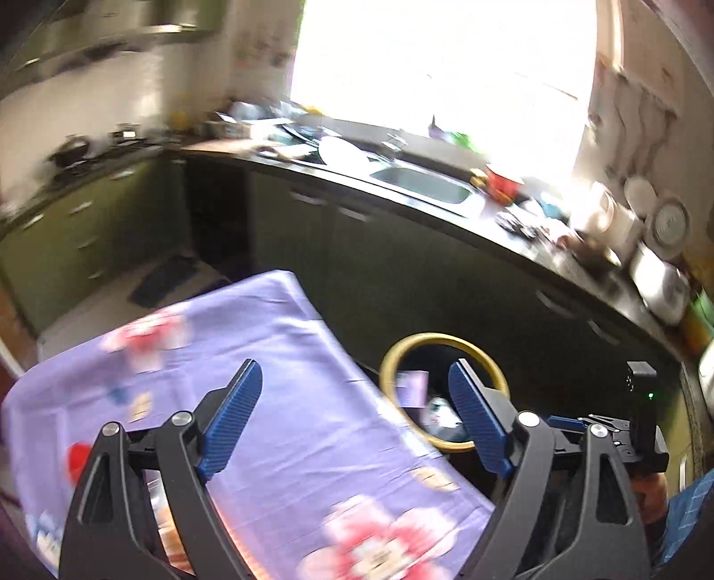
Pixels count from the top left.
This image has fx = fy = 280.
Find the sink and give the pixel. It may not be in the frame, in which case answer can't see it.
(424, 188)
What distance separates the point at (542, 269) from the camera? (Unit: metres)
0.551 m.
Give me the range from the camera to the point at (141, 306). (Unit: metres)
1.242 m.
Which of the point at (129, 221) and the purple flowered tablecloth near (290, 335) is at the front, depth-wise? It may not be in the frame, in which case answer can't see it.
The purple flowered tablecloth near (290, 335).
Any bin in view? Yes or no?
Yes.
